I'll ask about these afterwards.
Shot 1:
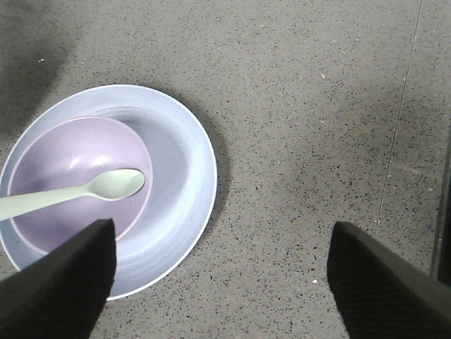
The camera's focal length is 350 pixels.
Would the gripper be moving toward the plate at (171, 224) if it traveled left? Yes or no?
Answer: yes
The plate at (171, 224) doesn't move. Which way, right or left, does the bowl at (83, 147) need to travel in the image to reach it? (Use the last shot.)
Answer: right
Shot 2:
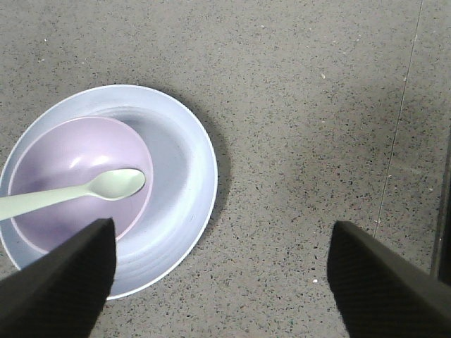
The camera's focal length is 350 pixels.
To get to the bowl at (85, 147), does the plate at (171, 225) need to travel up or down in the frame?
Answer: up
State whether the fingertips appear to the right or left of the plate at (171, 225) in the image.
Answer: right
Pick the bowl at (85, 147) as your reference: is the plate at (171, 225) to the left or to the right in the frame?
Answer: right
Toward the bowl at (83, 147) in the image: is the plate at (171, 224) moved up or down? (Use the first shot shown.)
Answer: up
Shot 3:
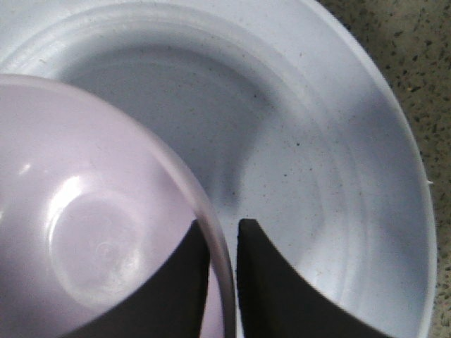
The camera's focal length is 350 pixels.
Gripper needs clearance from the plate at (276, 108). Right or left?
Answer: left
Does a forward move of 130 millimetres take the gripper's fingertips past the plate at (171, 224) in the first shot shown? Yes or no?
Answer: no
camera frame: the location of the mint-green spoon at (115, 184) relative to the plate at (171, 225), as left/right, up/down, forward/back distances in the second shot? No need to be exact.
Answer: 61 millimetres left, 40 millimetres up and 13 millimetres forward
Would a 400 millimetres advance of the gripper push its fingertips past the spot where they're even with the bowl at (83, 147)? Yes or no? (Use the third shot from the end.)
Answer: yes
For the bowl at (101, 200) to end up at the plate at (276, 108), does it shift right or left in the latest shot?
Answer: right
